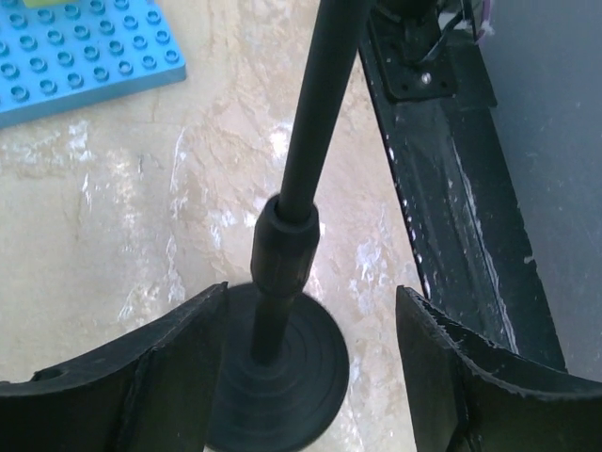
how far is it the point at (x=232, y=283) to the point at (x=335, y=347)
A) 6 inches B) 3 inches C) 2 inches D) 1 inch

B) 3 inches

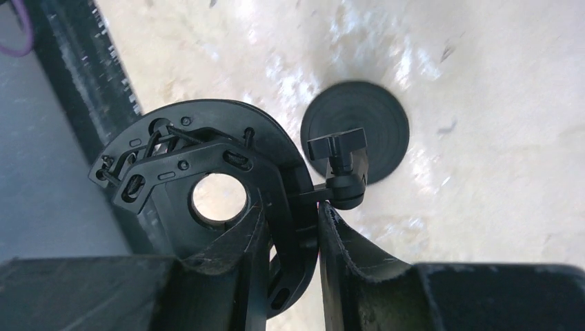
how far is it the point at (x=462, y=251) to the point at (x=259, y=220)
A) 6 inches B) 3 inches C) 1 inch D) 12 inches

D) 12 inches

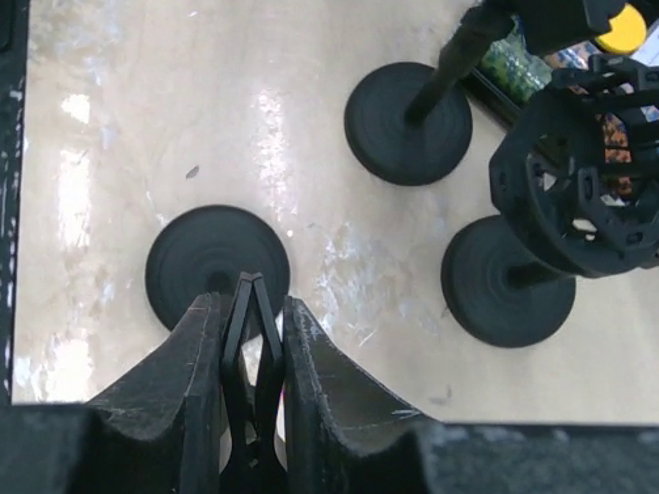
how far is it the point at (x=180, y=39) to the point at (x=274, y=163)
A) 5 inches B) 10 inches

A) 5 inches

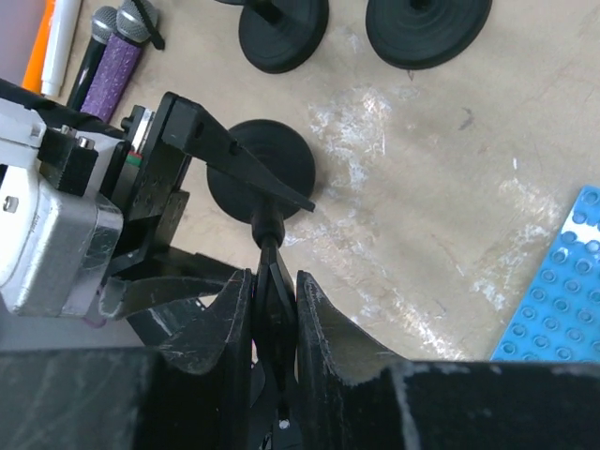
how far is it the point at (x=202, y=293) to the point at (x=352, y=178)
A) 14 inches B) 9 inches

B) 9 inches

